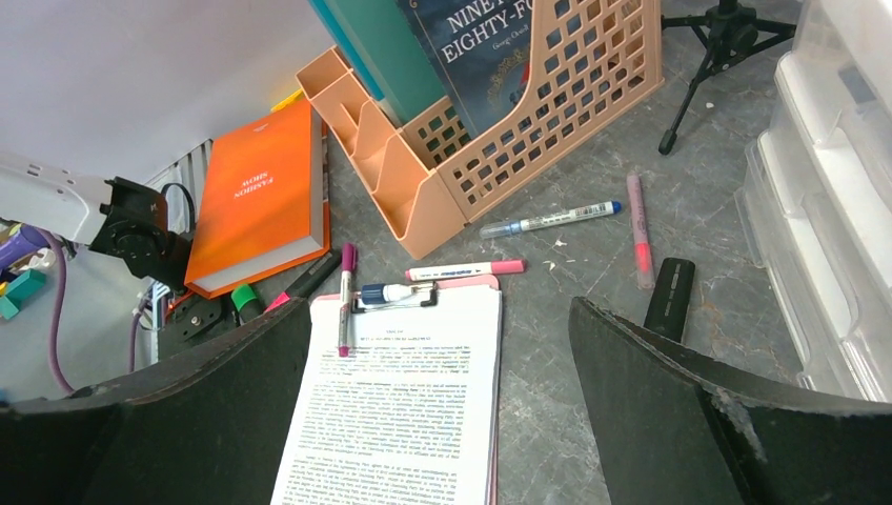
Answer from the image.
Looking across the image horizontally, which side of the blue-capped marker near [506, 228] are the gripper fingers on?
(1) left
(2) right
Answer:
(1)
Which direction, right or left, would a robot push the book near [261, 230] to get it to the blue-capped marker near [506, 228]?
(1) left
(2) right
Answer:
(2)
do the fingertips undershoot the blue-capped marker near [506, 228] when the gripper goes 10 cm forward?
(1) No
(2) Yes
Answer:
(2)
